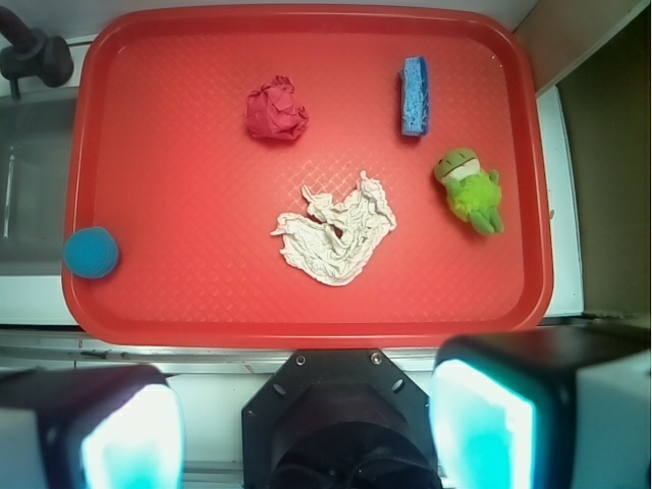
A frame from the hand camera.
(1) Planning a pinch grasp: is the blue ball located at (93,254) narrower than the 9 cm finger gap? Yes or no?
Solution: Yes.
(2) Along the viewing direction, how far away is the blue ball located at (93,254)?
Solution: 24.7 cm.
